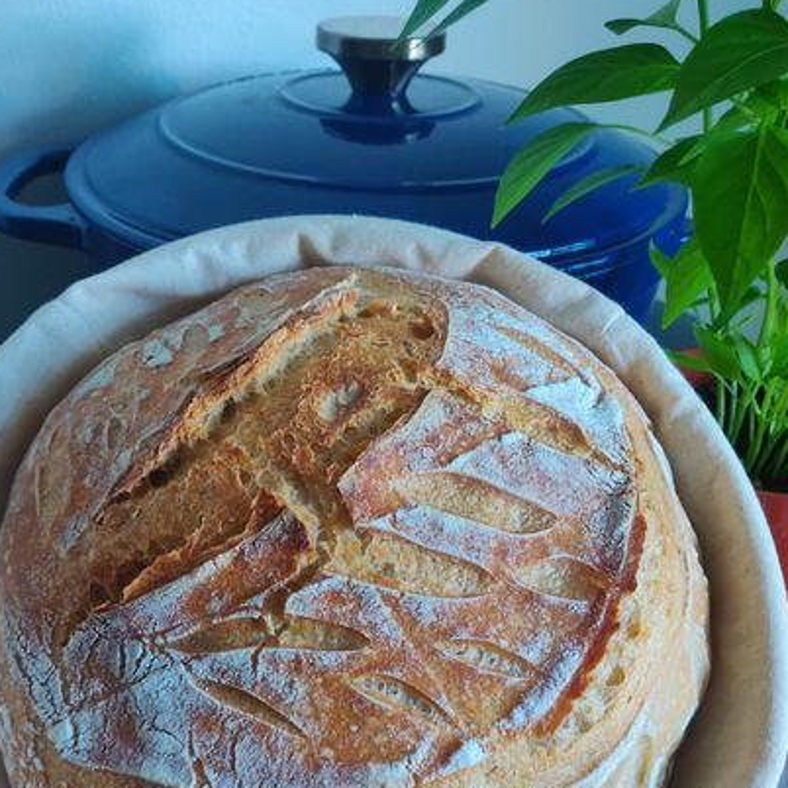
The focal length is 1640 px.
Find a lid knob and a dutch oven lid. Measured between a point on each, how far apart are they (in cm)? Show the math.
Lid knob: at (375, 51), depth ≈ 67.9 cm
Dutch oven lid: at (353, 151), depth ≈ 67.6 cm
Offset in the image plane ≈ 4.3 cm
Depth offset = 67.9 − 67.6 = 0.3 cm
Straight-line distance = √(offset in the image plane² + depth offset²) = √(4.3² + 0.3²) = 4.3 cm
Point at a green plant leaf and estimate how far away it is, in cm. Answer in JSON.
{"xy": [602, 79], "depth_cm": 55.7}
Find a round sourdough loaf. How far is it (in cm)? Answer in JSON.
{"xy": [345, 634], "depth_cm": 51.3}
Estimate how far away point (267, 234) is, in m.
0.62
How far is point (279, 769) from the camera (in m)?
0.50
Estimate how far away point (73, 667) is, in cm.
52.9
